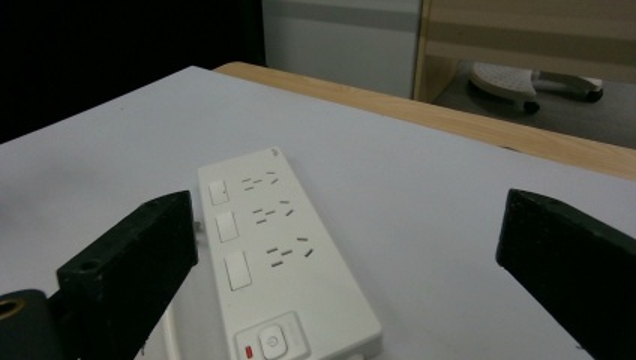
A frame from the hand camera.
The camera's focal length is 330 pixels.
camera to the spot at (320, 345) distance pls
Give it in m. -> The spot at (320, 345) sits about 0.18 metres away.
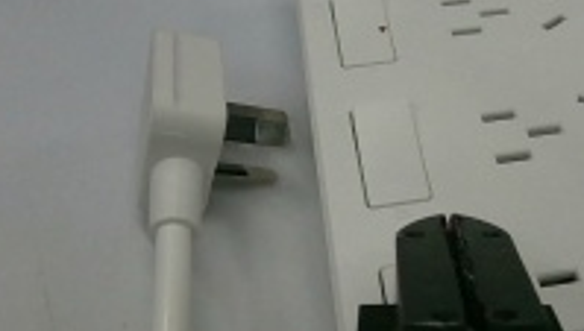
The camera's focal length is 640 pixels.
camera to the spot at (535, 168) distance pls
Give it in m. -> The spot at (535, 168) sits about 0.13 metres away.
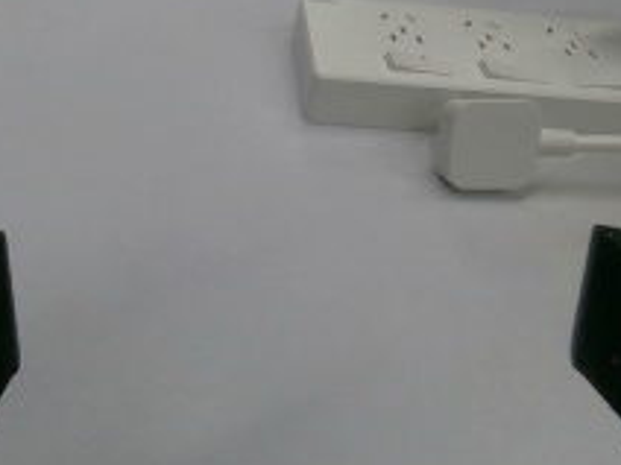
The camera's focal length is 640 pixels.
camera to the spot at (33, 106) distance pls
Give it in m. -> The spot at (33, 106) sits about 0.27 metres away.
